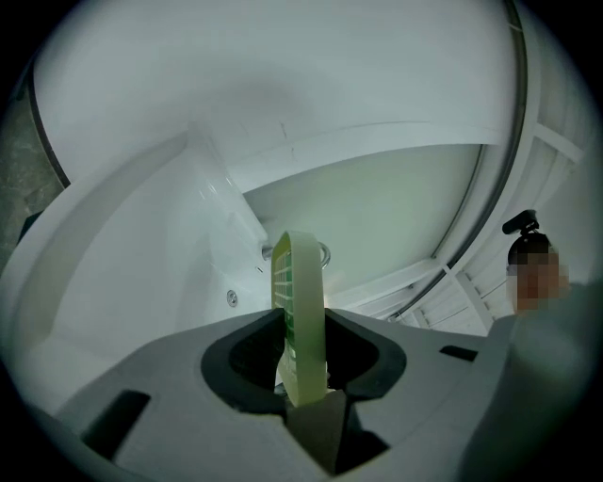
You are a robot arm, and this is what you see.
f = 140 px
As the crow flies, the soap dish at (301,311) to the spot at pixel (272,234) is 70.4 centimeters.
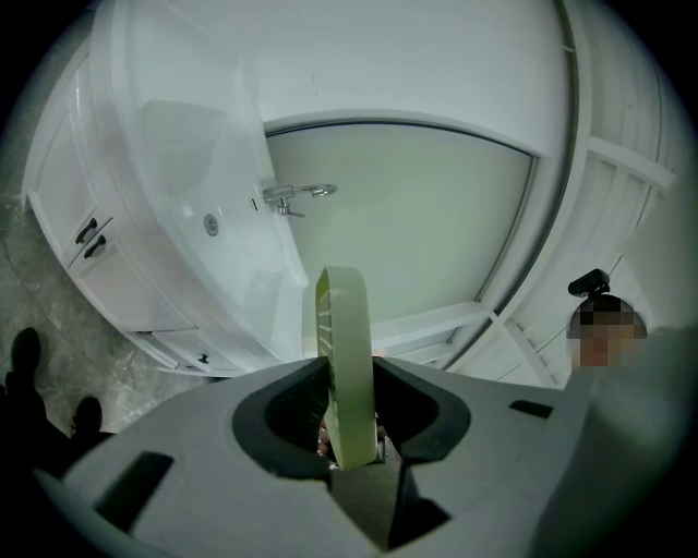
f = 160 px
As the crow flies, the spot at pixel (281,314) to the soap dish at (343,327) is 55.9 centimeters.
